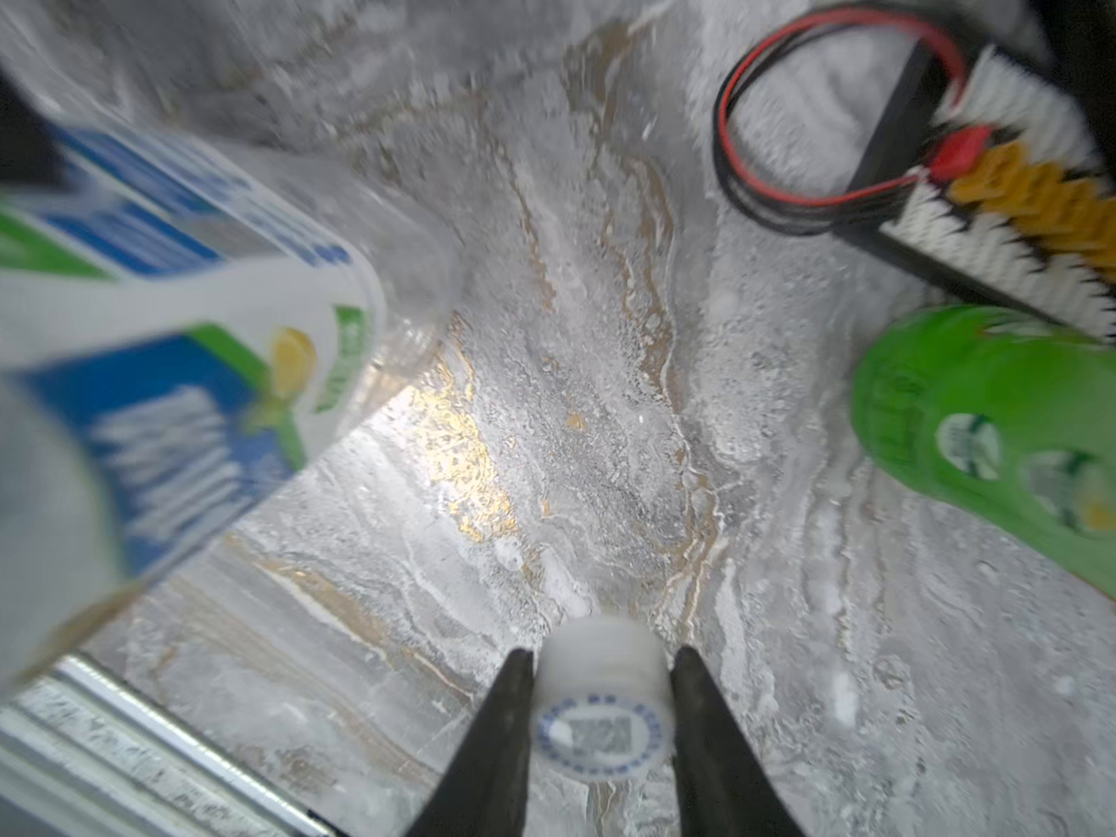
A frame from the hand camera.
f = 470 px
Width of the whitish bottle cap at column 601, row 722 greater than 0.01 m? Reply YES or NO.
YES.
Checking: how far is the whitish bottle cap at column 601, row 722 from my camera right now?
Approximately 0.079 m.
